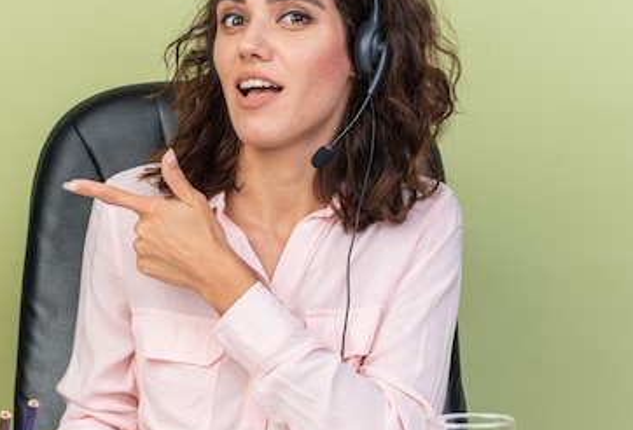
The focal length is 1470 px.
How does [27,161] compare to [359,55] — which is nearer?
[359,55]

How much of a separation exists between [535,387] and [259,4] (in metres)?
0.91

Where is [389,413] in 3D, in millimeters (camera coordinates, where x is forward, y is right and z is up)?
(1613, 80, -218)

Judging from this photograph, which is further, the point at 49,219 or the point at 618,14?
the point at 618,14

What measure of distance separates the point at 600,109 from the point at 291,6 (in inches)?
29.4

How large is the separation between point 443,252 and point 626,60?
2.29ft

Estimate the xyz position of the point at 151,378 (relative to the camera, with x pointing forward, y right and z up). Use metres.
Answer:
(1.73, -0.20, -0.19)

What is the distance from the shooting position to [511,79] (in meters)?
2.32

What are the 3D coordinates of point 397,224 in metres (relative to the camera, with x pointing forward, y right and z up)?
(1.80, 0.10, -0.01)

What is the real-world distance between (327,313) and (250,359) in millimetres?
182

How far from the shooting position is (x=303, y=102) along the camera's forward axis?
1.75 meters

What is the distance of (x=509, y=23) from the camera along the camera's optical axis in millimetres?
2307

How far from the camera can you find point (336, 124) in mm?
1850

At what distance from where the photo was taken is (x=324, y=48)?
176cm

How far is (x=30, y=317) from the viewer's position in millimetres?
1915

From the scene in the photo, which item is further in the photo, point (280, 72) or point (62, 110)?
point (62, 110)

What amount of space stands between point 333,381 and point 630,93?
38.6 inches

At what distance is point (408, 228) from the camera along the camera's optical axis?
180 cm

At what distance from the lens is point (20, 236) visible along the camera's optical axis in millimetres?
2233

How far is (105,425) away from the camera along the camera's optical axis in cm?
175

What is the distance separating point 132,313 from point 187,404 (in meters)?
0.13
